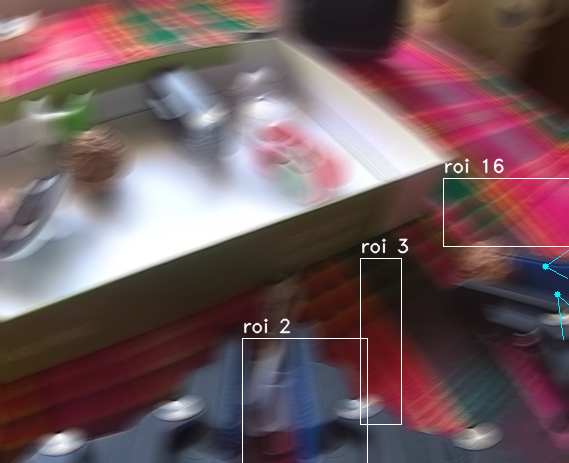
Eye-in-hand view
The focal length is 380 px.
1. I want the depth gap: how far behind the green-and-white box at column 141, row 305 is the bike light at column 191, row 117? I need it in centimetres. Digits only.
6.3
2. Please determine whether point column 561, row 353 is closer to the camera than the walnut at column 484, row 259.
yes
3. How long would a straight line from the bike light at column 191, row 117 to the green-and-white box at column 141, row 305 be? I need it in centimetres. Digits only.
10.0
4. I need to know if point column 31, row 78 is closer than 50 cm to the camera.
yes
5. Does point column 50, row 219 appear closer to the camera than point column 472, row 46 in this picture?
yes
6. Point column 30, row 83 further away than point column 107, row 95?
yes
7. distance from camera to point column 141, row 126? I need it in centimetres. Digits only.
20.7
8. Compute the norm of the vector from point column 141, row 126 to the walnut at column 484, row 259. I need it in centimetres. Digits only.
19.0
